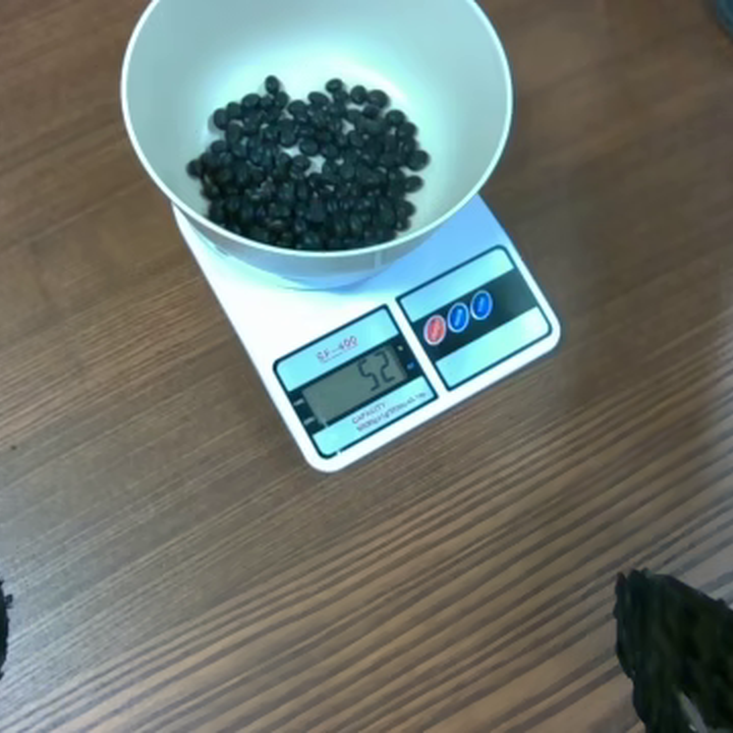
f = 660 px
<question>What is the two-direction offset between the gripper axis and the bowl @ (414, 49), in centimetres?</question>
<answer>Right: 4.3cm, up: 7.0cm.</answer>
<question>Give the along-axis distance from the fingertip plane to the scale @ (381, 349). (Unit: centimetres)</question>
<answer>About 23.5cm.</answer>
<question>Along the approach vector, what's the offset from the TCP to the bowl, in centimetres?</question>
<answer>About 30.0cm.</answer>
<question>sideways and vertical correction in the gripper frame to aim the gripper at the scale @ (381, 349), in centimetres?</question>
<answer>Right: 2.7cm, down: 6.7cm.</answer>
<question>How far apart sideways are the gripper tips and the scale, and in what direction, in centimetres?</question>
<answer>Right: 2.7cm.</answer>
